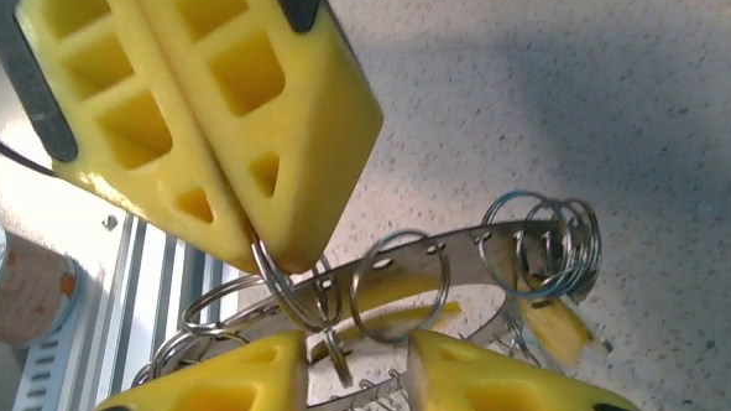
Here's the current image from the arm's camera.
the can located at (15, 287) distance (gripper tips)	322 mm
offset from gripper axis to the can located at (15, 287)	left: 226 mm and down: 136 mm
